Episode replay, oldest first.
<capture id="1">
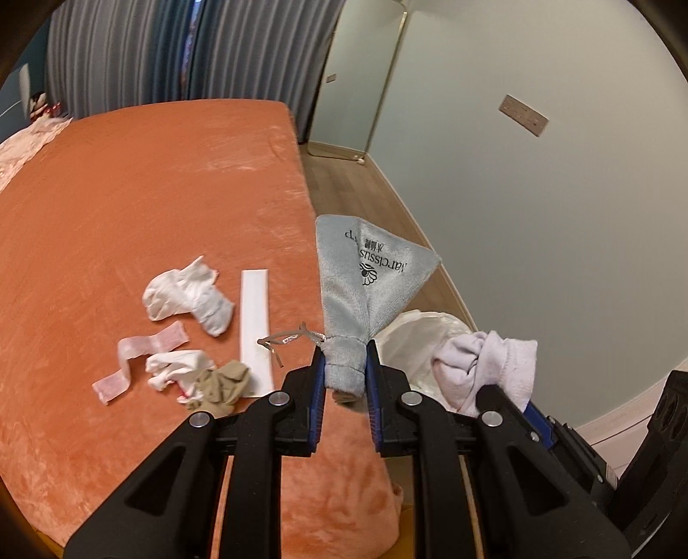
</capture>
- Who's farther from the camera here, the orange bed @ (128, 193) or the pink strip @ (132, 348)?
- the orange bed
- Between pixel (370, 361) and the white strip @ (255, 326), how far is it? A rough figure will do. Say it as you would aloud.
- thirteen inches
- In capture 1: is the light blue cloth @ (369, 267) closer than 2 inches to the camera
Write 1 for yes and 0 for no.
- 0
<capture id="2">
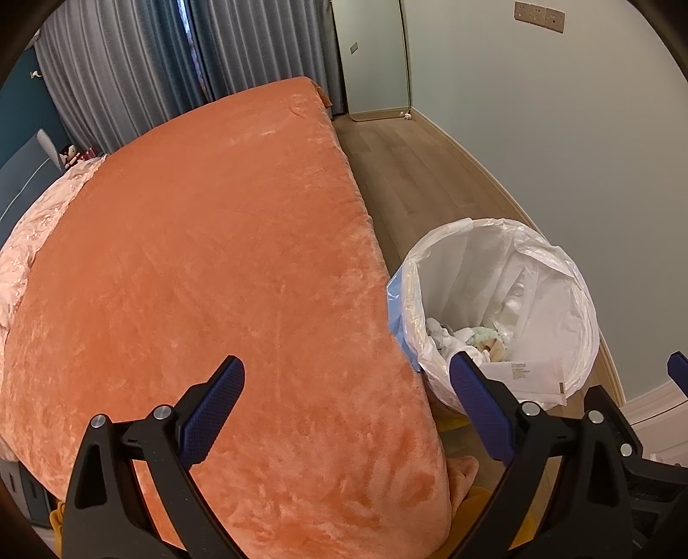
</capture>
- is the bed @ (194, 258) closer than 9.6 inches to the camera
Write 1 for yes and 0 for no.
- 0
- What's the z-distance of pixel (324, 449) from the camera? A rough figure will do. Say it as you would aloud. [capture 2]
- eight inches
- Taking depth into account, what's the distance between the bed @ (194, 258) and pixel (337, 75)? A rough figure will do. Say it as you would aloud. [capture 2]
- seventy-two inches
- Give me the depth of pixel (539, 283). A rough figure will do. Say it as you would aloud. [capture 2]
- twelve inches
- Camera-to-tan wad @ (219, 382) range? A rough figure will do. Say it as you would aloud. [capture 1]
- eleven inches
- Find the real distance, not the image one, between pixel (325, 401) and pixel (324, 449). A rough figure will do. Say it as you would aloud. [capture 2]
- two inches
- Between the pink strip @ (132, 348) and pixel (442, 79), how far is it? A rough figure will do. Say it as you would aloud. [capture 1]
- sixty-eight inches
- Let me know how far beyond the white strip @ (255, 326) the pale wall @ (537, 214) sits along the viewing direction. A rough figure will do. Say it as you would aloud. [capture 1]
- sixteen inches
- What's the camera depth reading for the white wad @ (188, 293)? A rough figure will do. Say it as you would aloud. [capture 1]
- fourteen inches
